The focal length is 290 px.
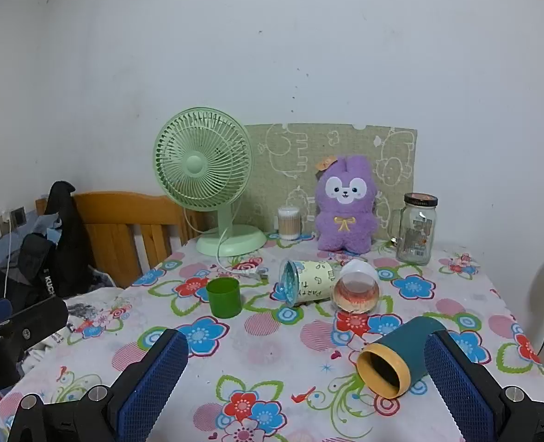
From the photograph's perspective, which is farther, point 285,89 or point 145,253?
point 145,253

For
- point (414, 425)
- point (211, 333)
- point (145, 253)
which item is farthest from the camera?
point (145, 253)

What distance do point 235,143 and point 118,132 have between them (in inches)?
21.99

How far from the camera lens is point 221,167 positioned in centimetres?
54.5

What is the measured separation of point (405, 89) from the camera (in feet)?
1.89

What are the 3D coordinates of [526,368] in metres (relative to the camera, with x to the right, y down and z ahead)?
(0.328, 0.185, 0.219)

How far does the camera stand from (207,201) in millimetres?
585

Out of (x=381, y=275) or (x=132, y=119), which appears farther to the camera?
(x=132, y=119)

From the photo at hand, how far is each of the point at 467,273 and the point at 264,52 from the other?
27.88 inches

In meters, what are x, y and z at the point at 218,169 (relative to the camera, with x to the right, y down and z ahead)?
(-0.106, -0.100, 0.543)

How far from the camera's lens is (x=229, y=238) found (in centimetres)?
68.3

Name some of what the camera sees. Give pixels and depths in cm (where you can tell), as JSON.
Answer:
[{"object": "flowered tablecloth", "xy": [308, 397], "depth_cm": 25.9}, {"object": "green cup", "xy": [223, 296], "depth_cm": 40.1}, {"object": "cream patterned cup", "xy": [308, 289], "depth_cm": 40.8}, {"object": "clear pinkish cup", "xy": [356, 293]}]

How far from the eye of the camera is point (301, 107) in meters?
0.66

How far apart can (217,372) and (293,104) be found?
0.60 metres

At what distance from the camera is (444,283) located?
1.488 ft

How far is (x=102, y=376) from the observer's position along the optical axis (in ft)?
0.93

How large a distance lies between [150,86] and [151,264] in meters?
0.58

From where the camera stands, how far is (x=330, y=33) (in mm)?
586
